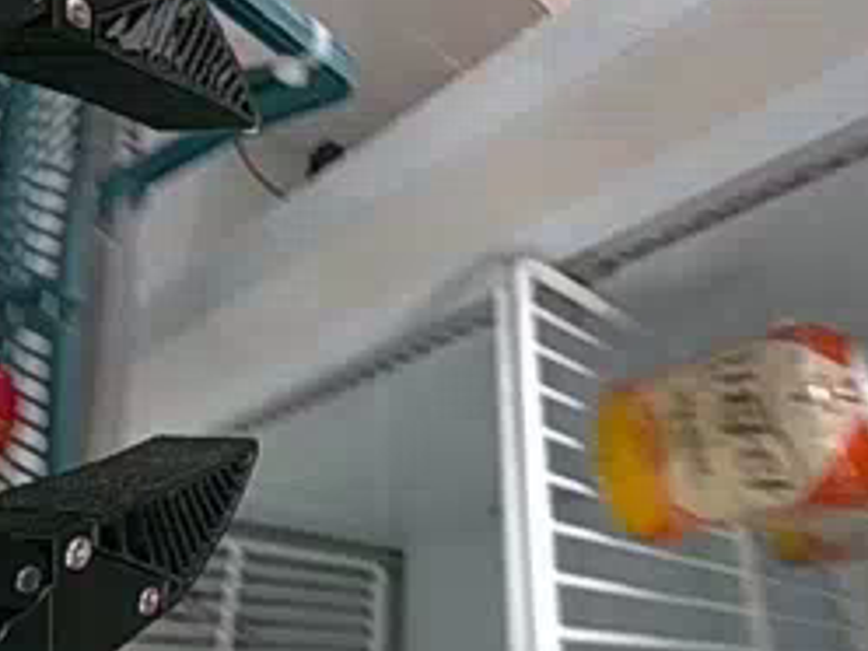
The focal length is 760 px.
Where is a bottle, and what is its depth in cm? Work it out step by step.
Position in the image: (764, 435)
Endpoints: (776, 331), (806, 511)
Span in pixels = √((806 − 776)² + (511 − 331)²) = 182 px
True span ≈ 6.0 cm
Depth = focal length × true span ÷ span in pixels = 760 × 6.0 ÷ 182 = 25.1 cm
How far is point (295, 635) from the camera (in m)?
0.687
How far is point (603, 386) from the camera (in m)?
0.338
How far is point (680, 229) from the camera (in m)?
0.313
